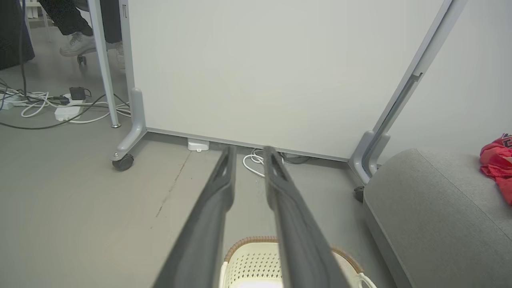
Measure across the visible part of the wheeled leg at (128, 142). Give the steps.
Actual size ≈ 26.7 cm
Edge pixels: (120, 169), (142, 100)
Size in the image = sqrt((142 - 120)^2 + (169 - 100)^2) = 72 px
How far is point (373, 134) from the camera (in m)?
0.819
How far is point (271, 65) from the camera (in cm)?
67.2
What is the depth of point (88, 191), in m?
0.586
